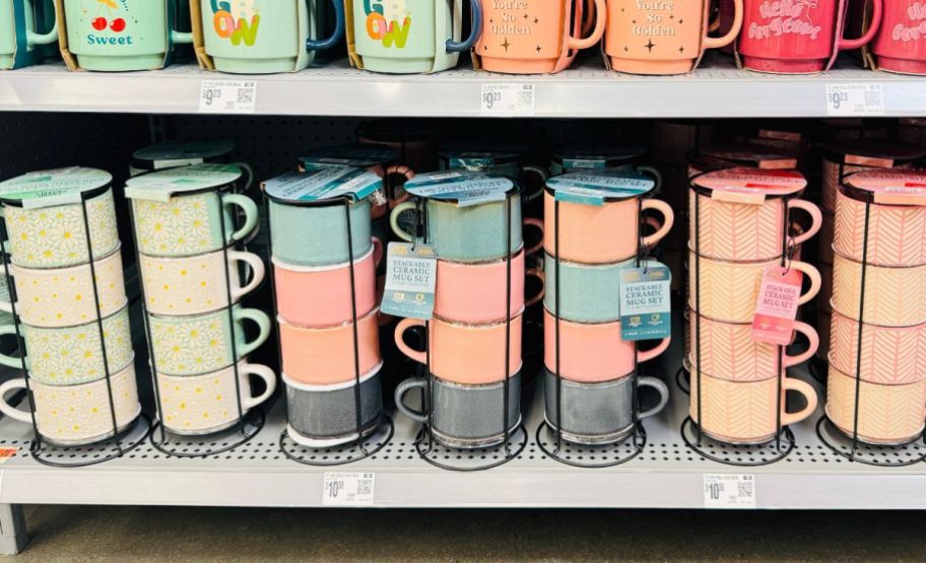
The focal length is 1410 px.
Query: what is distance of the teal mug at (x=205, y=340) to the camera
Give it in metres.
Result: 1.381 m
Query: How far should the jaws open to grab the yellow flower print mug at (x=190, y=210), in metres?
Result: 0.116 m
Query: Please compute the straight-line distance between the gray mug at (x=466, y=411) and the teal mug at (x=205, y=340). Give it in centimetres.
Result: 26.4 cm
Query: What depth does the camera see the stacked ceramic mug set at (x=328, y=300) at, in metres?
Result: 1.340 m
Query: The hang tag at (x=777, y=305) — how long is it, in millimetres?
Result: 71 mm
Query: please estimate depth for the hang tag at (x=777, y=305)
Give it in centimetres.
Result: 130.9 cm
